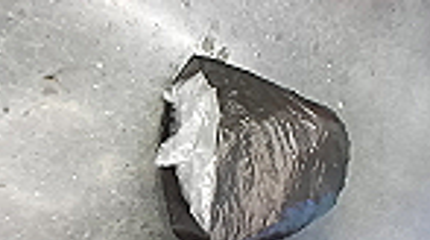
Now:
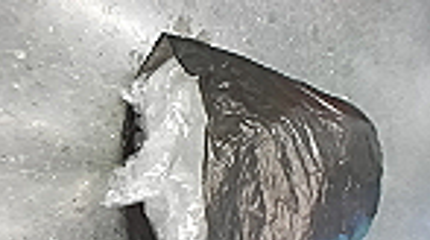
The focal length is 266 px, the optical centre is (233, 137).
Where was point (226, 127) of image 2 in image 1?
[232, 121]
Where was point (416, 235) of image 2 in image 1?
[402, 227]
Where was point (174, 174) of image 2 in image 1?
[197, 148]
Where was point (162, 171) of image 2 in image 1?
[190, 146]
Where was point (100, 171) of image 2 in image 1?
[145, 147]
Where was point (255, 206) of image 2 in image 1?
[248, 172]
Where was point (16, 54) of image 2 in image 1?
[96, 65]
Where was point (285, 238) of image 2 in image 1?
[266, 194]
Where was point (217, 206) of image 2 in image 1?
[223, 168]
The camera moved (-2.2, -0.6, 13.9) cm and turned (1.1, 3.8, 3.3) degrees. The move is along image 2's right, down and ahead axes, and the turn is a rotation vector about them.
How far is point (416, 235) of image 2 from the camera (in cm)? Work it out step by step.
Match in image 1: (402, 227)
Lens distortion: small
Corrected for the turn = (402, 227) rotated by (-1.1, -3.8, -3.3) degrees = (384, 220)
Disparity in x = 384 - 416 = -32 px
Pixels from centre = 384 - 233 = 151 px
Depth = (focal length * move right - pixels from centre * move ahead) / disparity = (266 * (-2.2) - 151 * 13.9) / (-32) = (-585.2 - 2098.9) / (-32) = -2684.1 / (-32) = 83.9 cm
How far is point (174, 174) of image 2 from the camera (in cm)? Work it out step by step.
Match in image 1: (197, 148)
Lens distortion: small
Corrected for the turn = (197, 148) rotated by (-1.1, -3.8, -3.3) degrees = (180, 156)
Disparity in y = 156 - 174 = -18 px
Pixels from centre = 156 - 137 = 19 px
Depth = (focal length * move down - pixels from centre * move ahead) / disparity = (266 * (-0.6) - 19 * 13.9) / (-18) = (-159.6 - 264.1) / (-18) = -423.7 / (-18) = 23.5 cm
